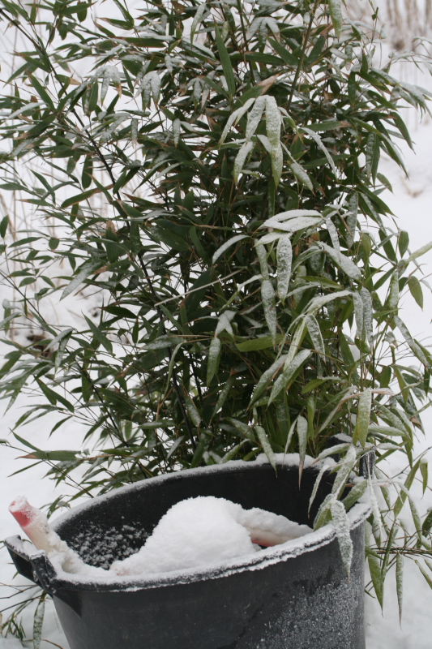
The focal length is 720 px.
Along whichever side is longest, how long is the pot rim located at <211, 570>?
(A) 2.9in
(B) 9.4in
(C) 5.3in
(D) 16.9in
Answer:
D
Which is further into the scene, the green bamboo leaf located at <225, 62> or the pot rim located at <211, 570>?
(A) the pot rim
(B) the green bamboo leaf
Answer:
B
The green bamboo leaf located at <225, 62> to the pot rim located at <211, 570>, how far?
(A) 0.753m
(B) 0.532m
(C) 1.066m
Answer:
A
